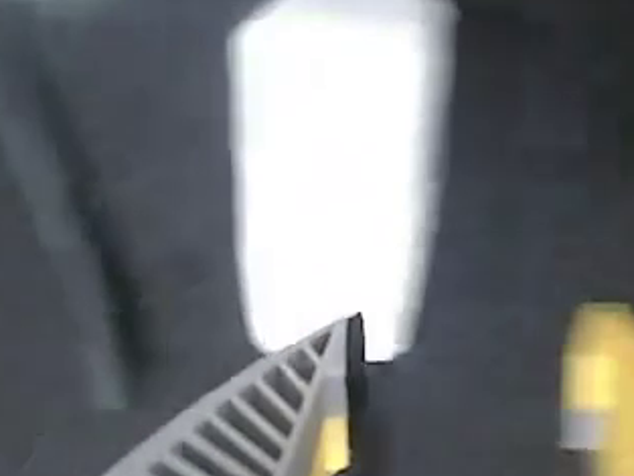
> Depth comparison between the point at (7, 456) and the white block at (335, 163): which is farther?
point at (7, 456)
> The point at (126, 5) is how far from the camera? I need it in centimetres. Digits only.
14.1
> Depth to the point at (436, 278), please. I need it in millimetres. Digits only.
151
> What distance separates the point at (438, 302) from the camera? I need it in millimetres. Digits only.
153
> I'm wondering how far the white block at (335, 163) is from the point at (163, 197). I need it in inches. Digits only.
1.3
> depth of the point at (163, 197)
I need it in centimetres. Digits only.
15.3
